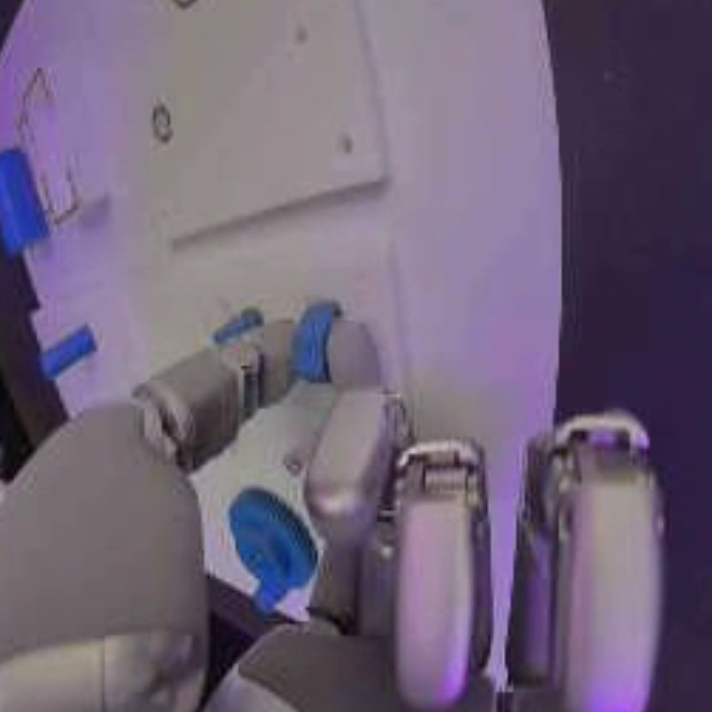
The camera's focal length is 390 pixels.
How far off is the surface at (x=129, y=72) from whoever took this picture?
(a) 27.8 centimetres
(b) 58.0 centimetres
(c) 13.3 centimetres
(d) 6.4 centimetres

c

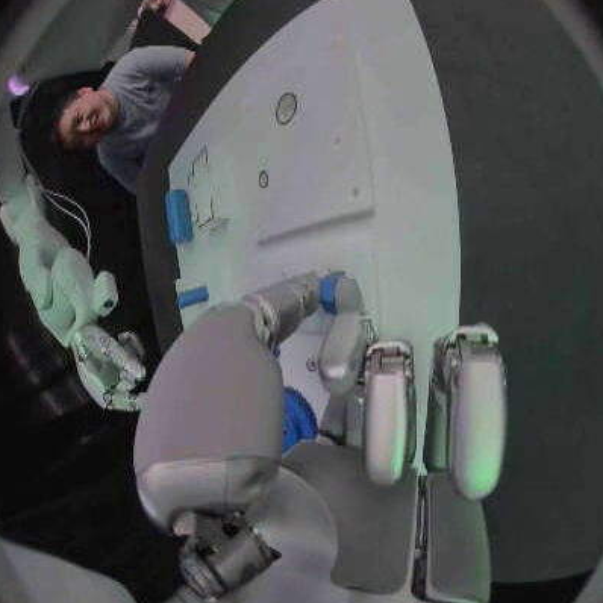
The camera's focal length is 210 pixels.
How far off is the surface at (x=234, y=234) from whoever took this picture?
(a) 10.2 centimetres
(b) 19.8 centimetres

b

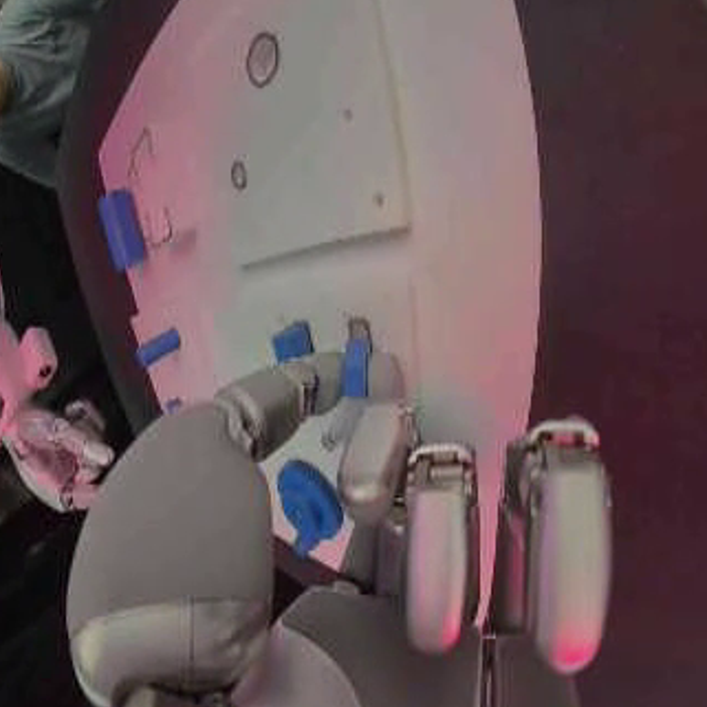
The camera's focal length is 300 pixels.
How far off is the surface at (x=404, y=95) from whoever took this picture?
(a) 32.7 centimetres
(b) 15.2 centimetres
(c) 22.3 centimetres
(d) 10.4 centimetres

d

